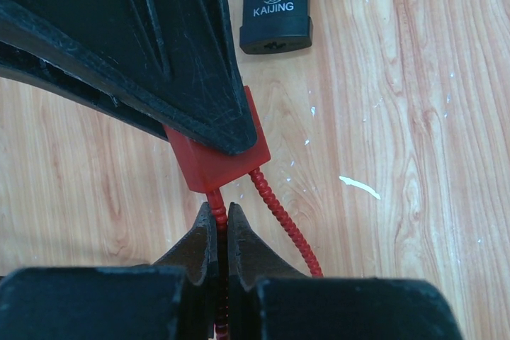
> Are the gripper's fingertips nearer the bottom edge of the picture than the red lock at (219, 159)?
yes
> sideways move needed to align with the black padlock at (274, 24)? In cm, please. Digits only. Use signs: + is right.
3.7
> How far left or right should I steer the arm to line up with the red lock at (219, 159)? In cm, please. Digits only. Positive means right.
-0.1
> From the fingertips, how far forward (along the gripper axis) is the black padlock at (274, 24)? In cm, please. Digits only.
15.5
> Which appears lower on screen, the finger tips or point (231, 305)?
point (231, 305)
